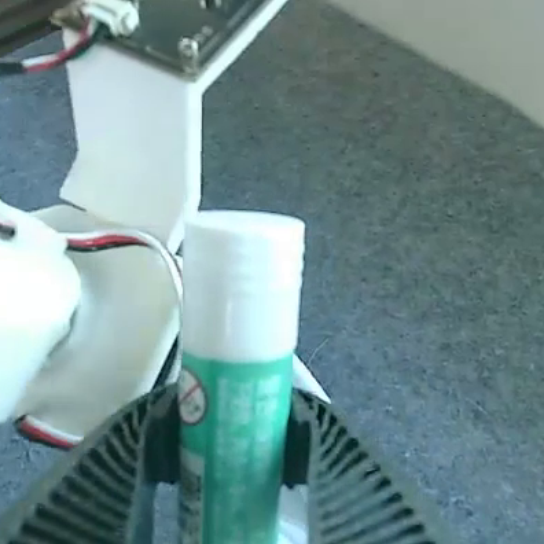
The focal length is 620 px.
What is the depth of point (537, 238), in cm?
44.5
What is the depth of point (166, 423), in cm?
11.6
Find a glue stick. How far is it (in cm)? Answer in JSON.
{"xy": [243, 256], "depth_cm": 10.4}
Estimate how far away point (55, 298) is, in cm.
11.6
